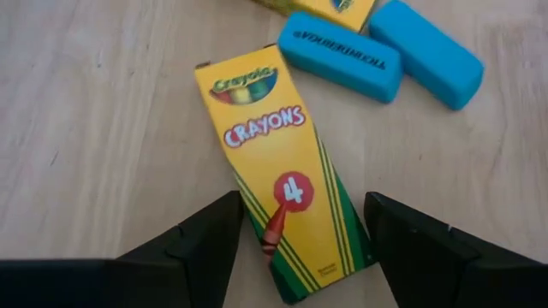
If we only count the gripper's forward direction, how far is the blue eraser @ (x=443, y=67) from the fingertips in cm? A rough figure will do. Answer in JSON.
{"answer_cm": 2}
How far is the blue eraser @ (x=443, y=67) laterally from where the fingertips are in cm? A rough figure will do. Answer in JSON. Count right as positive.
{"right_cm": 6}
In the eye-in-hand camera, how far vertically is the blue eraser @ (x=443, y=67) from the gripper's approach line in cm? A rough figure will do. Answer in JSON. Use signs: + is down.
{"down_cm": -5}
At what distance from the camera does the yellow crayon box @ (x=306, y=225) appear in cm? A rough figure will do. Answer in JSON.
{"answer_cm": 10}
